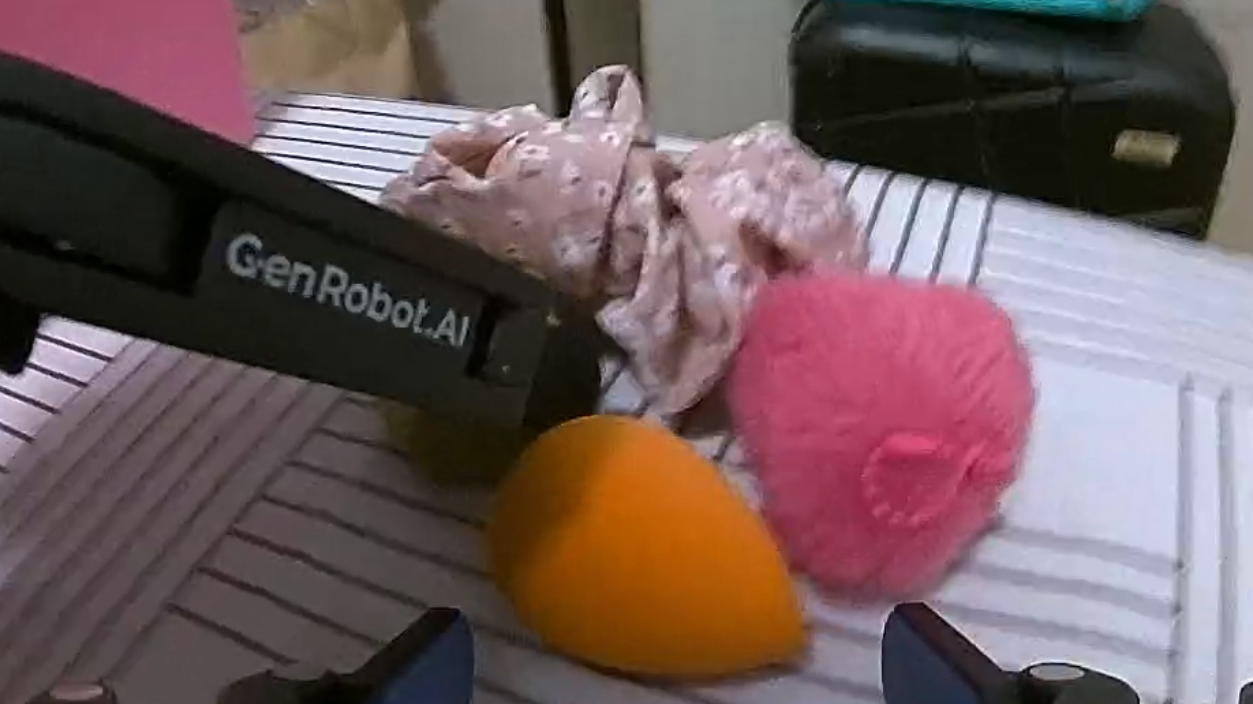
Suppose a bug flipped the camera feed horizontally. Would the orange sponge at [627, 547] then show up to the left or right of the pink ball at [878, 399]?
A) right
B) left
A
To push the pink ball at [878, 399] toward the orange sponge at [627, 547], should I put my hand on the left or right side of the pink ball at [878, 399], as seen from the camera?
A) left
B) right
B
Suppose the black suitcase at [1089, 116] gets nudged to the left in the picture; would it end up more centred?
A) no
B) yes
B
